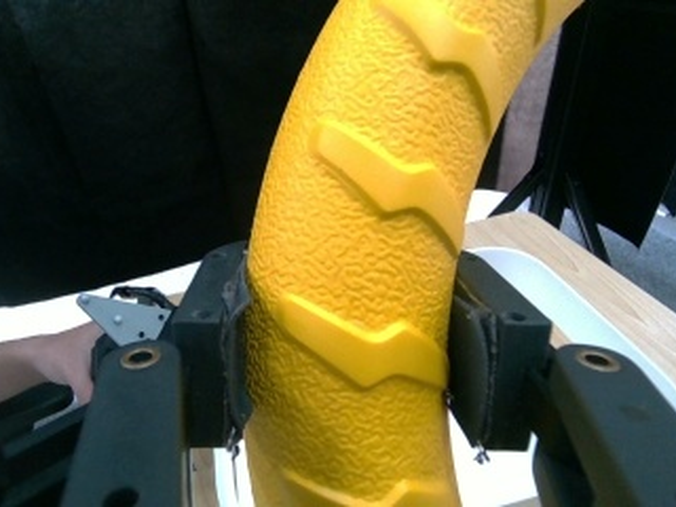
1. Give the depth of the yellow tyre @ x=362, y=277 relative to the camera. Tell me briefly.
The yellow tyre @ x=362, y=277 has a depth from the camera of 7.8 centimetres.
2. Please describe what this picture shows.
A curved yellow object with a wrinkled texture and raised zigzag ridges is held between two black gripper jaws, with a white tray, a wood-patterned surface and dark fabric behind it.
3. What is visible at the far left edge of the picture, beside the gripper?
It is part of a person's hand and forearm.
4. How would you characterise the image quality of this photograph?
Slightly soft and grainy.
